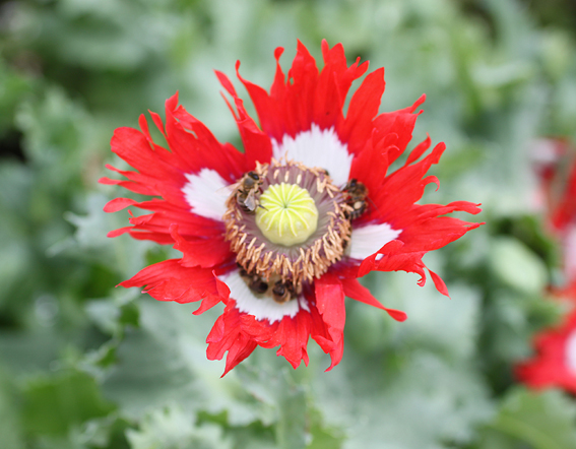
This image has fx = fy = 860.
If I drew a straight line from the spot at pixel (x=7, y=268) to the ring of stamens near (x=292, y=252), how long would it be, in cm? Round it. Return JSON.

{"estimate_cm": 15}

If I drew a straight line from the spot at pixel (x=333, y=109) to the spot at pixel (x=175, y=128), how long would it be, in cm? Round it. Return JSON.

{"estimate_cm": 4}

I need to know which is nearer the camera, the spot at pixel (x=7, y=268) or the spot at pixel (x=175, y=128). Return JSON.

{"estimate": "spot at pixel (x=175, y=128)"}

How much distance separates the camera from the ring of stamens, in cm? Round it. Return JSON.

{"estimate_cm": 23}

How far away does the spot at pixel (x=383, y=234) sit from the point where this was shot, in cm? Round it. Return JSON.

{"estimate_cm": 22}

